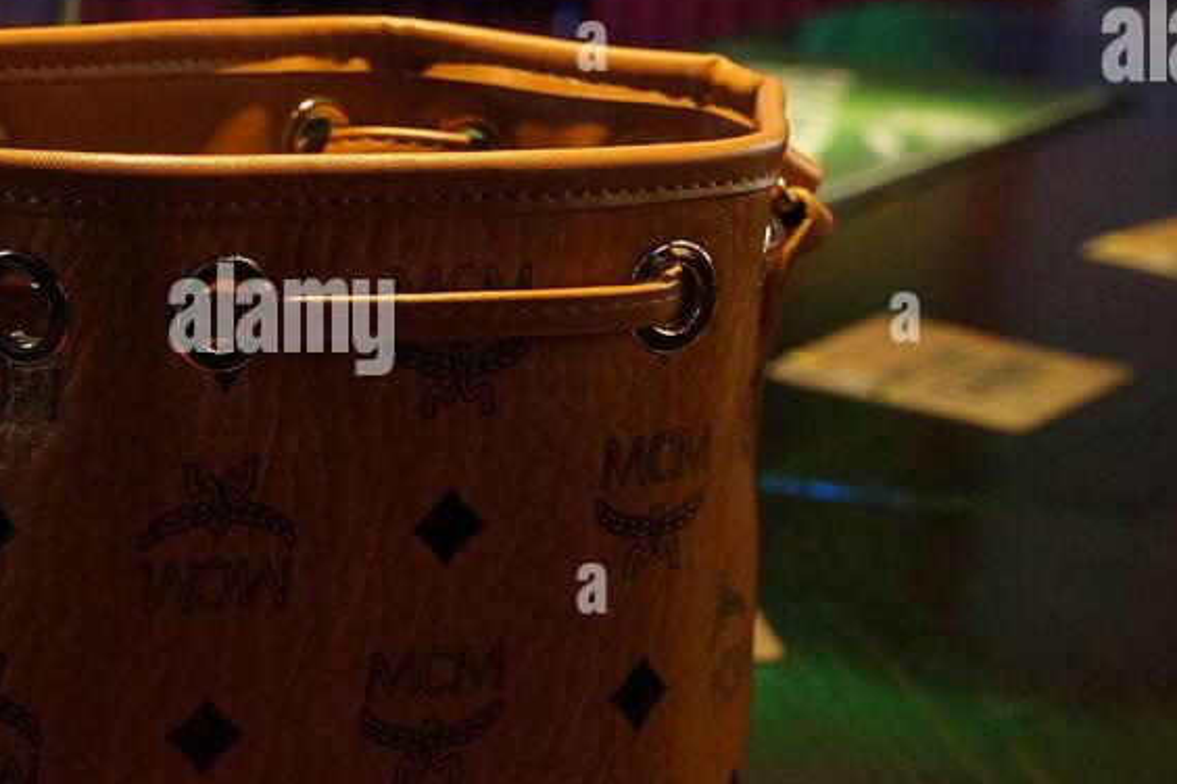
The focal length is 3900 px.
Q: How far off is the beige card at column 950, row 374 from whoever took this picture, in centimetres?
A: 127.2
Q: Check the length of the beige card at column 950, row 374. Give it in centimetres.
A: 11.2
